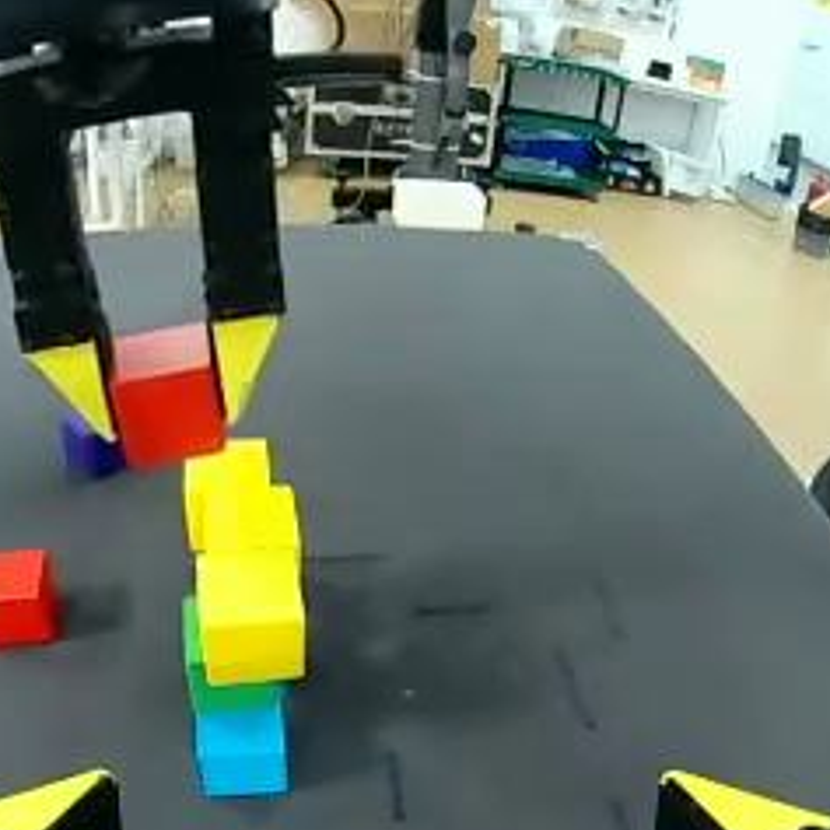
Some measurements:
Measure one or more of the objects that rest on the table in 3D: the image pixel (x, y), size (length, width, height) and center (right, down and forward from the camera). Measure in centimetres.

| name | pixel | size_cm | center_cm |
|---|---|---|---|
| blue cube | [243, 754] | [2.9, 1.7, 3.1] | [-6.0, 11.9, 23.4] |

